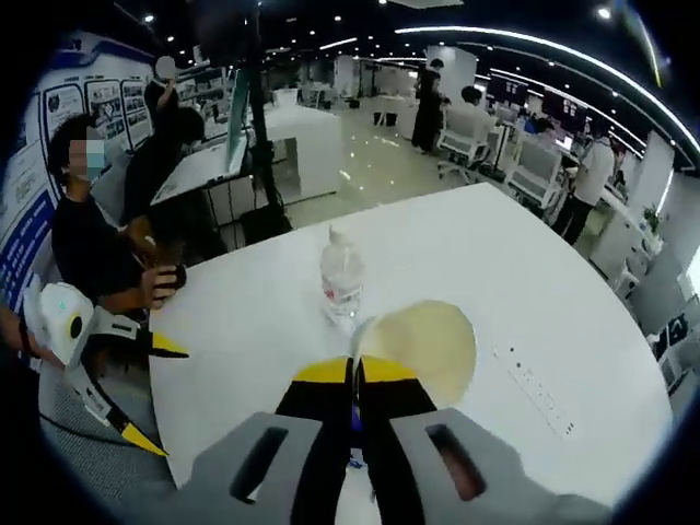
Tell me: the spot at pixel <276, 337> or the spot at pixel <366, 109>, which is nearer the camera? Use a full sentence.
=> Measured from the camera, the closer of the spot at pixel <276, 337> and the spot at pixel <366, 109> is the spot at pixel <276, 337>.
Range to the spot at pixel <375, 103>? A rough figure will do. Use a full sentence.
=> The z-distance from the camera to the spot at pixel <375, 103> is 4.6 metres.
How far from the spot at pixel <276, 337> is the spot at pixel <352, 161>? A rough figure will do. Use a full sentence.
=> The vector from the spot at pixel <352, 161> to the spot at pixel <276, 337> has a length of 2.7 metres.
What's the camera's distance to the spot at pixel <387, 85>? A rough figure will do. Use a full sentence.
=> From the viewpoint of this photo, the spot at pixel <387, 85> is 4.2 metres away.
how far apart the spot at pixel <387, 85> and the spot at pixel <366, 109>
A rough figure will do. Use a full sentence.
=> The spot at pixel <366, 109> lies at a distance from the spot at pixel <387, 85> of about 0.9 metres.
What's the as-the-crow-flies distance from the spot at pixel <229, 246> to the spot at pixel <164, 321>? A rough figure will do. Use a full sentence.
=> The spot at pixel <229, 246> and the spot at pixel <164, 321> sit about 1.3 metres from each other.
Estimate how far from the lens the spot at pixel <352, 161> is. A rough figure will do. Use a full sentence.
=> From where the picture was taken, the spot at pixel <352, 161> is about 2.7 metres away.
